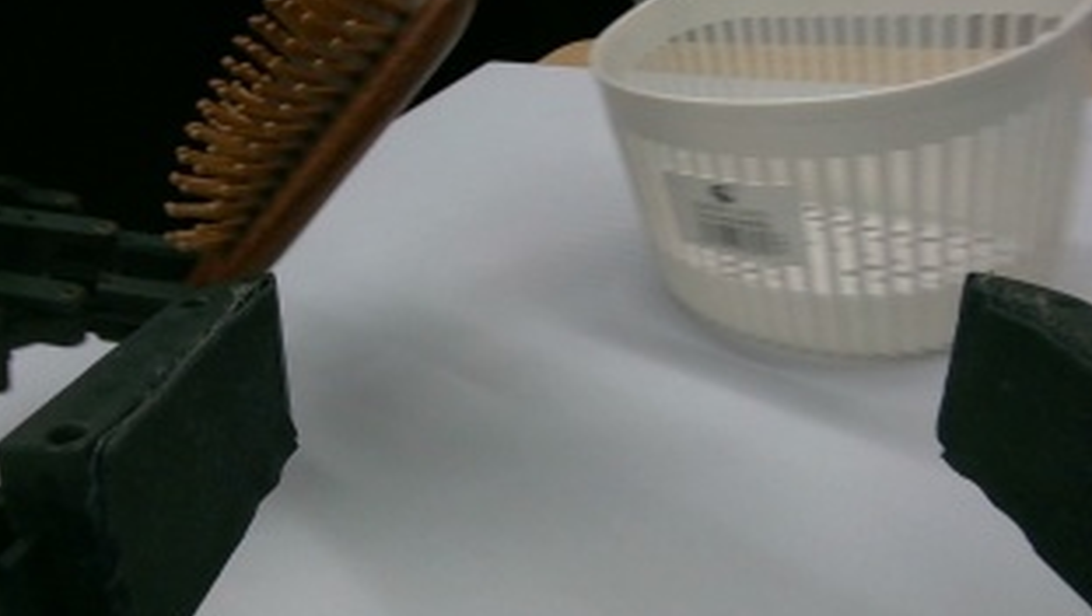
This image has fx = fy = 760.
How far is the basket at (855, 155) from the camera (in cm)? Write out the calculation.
Physical span ≈ 14.1 cm
Edge pixels: (603, 98), (1086, 98)
Span in pixels = 1086 - 603 = 483 px
Depth = focal length * physical span / span in pixels = 760 * 14.1 / 483 = 22.2 cm
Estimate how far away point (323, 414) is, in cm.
31.2
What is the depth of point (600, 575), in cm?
21.5
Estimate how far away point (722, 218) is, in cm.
24.1
